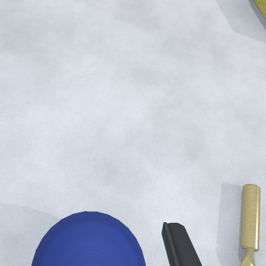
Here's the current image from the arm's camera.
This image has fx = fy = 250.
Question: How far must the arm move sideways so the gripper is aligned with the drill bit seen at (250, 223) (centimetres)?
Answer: right by 10.6 cm

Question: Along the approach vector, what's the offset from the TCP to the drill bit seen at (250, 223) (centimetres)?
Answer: 4.7 cm

